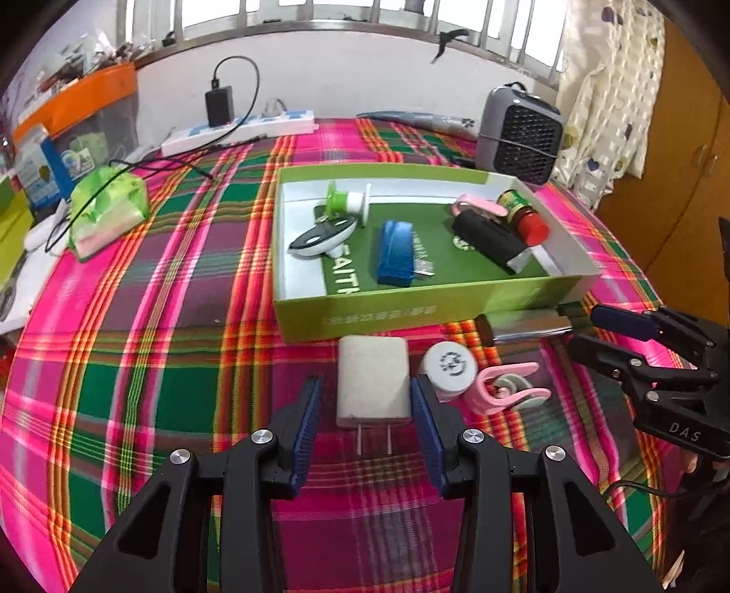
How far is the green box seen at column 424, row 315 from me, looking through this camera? around 149 millimeters
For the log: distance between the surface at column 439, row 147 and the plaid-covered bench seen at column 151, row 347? around 434 millimeters
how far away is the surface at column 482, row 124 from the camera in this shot around 260 millimeters
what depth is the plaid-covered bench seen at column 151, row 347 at around 133 millimeters
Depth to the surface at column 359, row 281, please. around 175 millimeters
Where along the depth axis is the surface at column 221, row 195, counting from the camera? around 232 millimeters
